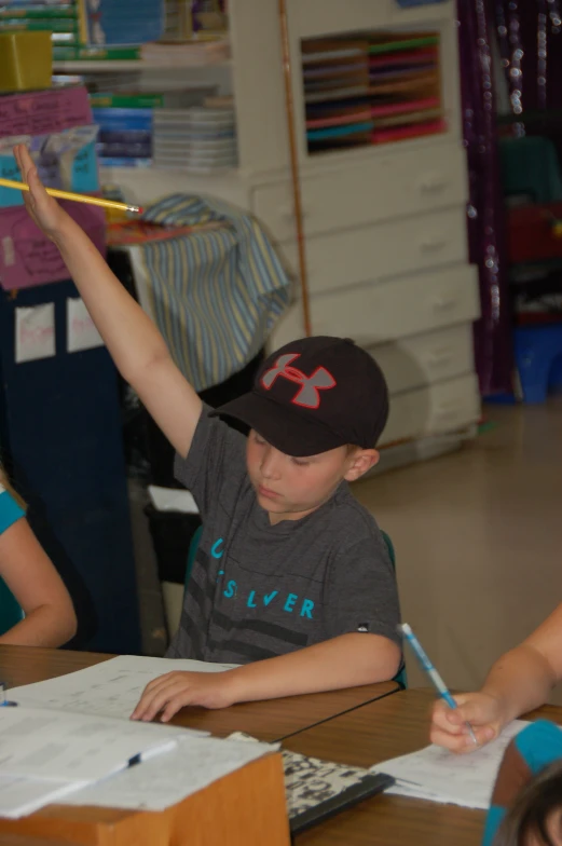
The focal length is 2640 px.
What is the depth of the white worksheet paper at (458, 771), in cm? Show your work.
Endpoints: (370, 768), (528, 722)
Physical size ≈ 16.1 cm
Apparent size = √((528 − 370)² + (768 − 722)²) = 165 px
Distance from the camera = focal length × physical size / apparent size = 2640 × 16.1 / 165 = 257.6 cm
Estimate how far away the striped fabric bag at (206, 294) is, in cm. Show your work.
Endpoints: (165, 197), (249, 363)
Physical size ≈ 32.1 cm
Apparent size = √((249 − 165)² + (363 − 197)²) = 186 px
Distance from the camera = focal length × physical size / apparent size = 2640 × 32.1 / 186 = 455.6 cm
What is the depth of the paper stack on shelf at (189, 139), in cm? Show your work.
Endpoints: (152, 139), (236, 139)
Physical size ≈ 17.1 cm
Apparent size = 236 − 152 = 84 px
Distance from the camera = focal length × physical size / apparent size = 2640 × 17.1 / 84 = 537.4 cm
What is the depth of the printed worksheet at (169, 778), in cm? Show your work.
Endpoints: (61, 803), (276, 745)
Physical size ≈ 20.3 cm
Apparent size = √((276 − 61)² + (803 − 745)²) = 223 px
Distance from the camera = focal length × physical size / apparent size = 2640 × 20.3 / 223 = 240.3 cm
